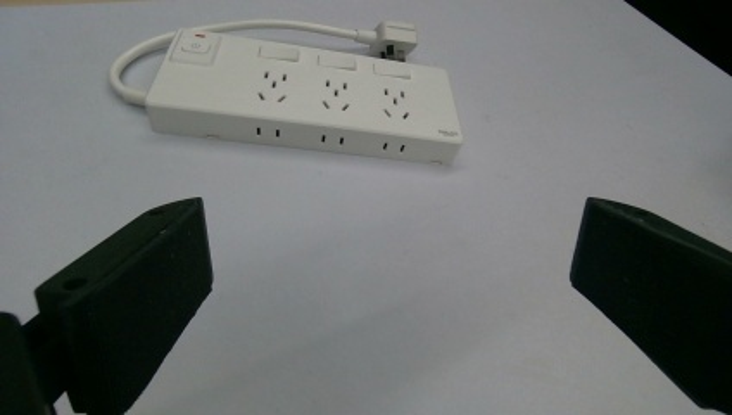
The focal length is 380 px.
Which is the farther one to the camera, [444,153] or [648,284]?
[444,153]

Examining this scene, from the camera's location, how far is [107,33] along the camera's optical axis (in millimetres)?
295

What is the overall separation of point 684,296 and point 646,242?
0.038ft

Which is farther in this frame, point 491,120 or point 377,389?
point 491,120

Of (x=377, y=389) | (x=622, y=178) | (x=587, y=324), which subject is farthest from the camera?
(x=622, y=178)

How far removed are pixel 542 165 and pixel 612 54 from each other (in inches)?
9.90

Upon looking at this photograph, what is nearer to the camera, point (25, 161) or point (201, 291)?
point (201, 291)

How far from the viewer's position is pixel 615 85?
0.402 metres

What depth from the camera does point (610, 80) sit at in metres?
0.406

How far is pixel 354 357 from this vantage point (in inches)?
7.60

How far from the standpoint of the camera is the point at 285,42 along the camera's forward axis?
1.090 feet

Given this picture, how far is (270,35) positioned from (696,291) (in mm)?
348

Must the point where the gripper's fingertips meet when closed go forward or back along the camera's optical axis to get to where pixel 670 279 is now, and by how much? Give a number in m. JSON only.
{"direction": "back", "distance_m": 0.041}

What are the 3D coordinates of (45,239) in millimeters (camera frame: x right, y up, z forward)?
(-169, -17, 195)

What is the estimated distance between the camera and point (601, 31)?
471 mm

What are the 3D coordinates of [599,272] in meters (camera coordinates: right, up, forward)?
(0.053, -0.015, 0.085)

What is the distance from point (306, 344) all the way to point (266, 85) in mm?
173

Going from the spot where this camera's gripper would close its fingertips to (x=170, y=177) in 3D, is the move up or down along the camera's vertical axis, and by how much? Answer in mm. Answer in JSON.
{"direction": "up", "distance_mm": 21}

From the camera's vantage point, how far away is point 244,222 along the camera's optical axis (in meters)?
0.224

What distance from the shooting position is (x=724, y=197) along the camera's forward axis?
330 mm

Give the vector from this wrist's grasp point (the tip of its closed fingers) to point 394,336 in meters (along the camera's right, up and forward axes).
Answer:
(0.005, -0.068, 0.092)

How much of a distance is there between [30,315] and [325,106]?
0.643ft

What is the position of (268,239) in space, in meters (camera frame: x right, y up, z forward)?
(-0.058, -0.019, 0.221)

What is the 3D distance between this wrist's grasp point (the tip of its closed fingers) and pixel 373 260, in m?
0.119

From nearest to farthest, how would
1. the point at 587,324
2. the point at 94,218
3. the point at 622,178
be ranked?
the point at 94,218, the point at 587,324, the point at 622,178

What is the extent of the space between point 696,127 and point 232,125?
0.458 m

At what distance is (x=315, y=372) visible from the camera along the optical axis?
185 mm
